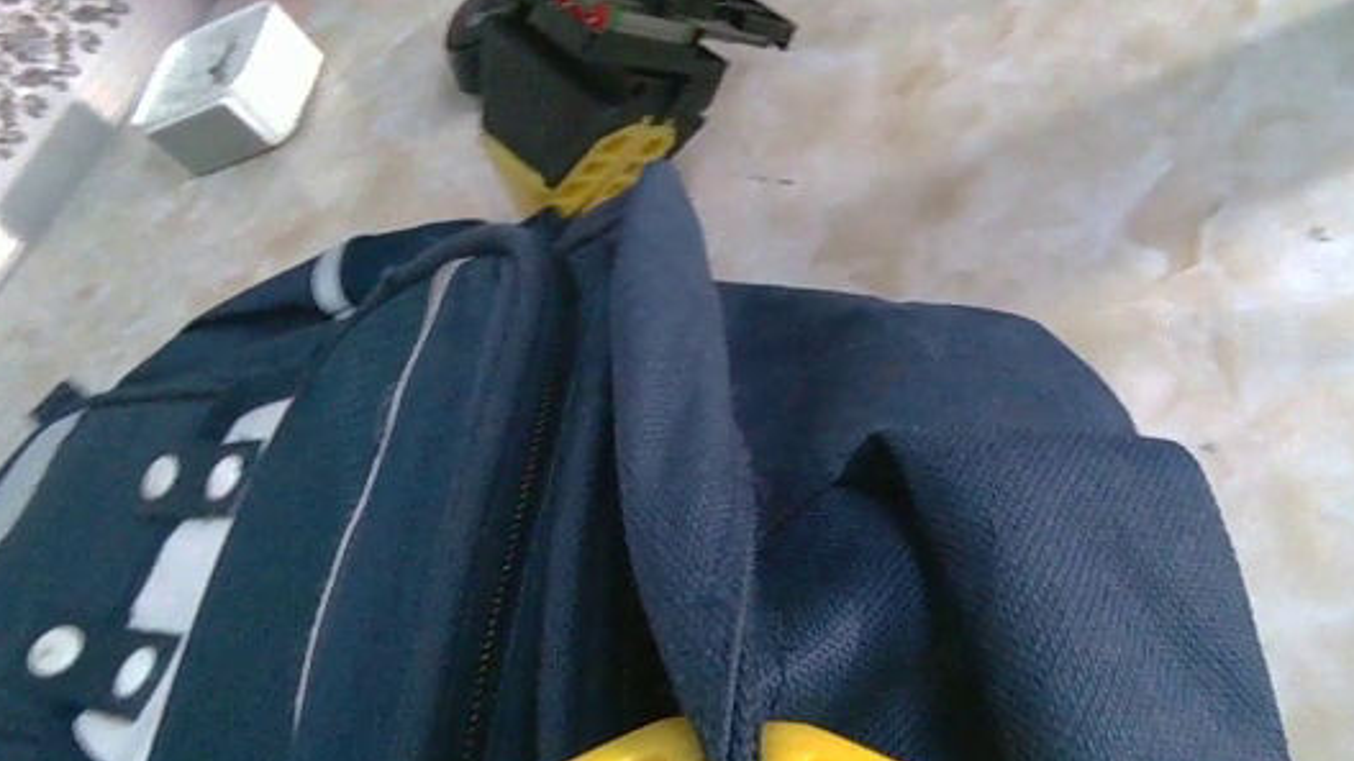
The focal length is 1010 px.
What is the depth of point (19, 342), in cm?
54.6
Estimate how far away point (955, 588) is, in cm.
10.5
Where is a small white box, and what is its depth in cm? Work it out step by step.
Location: (229, 88)
Edges: (167, 153), (295, 24)
Size in the image = sqrt((295 - 167)**2 + (153 - 24)**2) = 182 px
Physical size ~ 10.4 cm
Distance from the camera = focal length * physical size / size in the image = 1010 * 10.4 / 182 = 57.7 cm
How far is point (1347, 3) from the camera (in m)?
0.354
